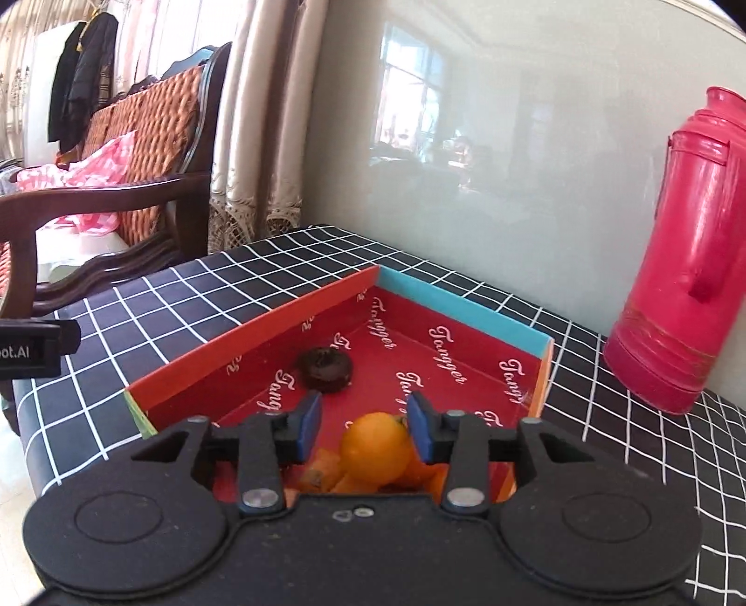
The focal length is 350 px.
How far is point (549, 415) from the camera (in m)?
0.247
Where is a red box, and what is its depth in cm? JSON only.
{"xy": [261, 336], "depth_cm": 20.8}
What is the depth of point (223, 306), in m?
0.317
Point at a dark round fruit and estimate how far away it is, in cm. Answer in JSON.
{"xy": [325, 368], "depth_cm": 23.3}
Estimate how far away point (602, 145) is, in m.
0.333
